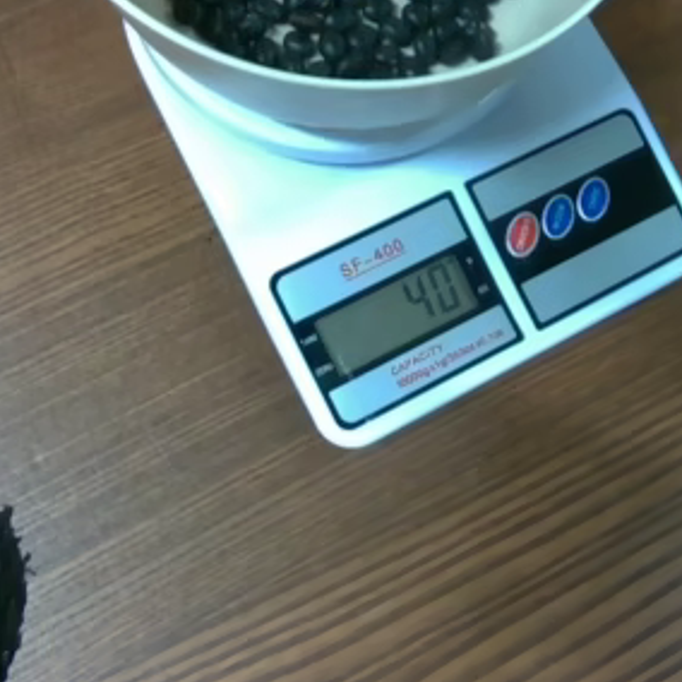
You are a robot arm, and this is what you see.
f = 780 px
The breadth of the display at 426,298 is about 2.0 cm.
